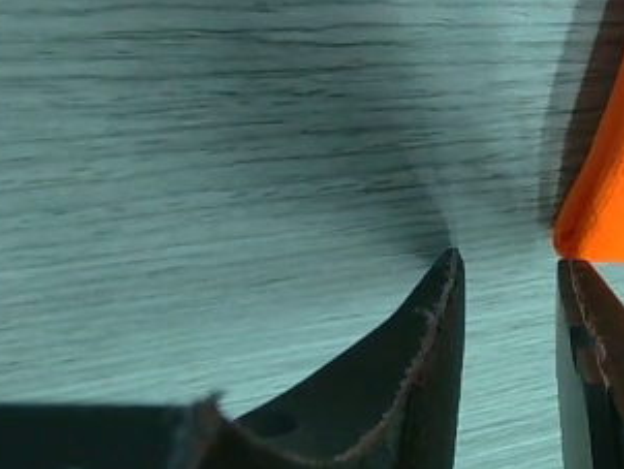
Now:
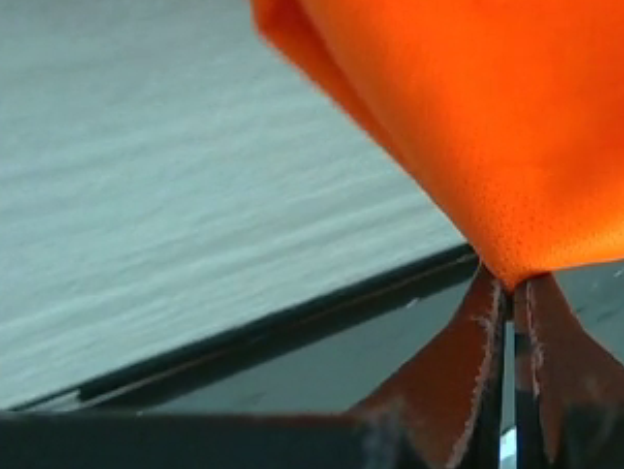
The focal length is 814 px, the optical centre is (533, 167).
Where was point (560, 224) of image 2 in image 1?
moved
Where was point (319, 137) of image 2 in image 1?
out of view
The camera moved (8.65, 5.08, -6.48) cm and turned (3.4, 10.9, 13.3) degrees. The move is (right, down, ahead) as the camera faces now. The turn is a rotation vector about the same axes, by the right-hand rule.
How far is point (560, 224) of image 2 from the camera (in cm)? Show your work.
In image 1: it moved, so can't triangulate
Estimated depth ≈ 14.6 cm
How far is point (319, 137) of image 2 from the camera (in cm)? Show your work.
In image 1: out of view, so can't triangulate
Estimated depth ≈ 26.7 cm
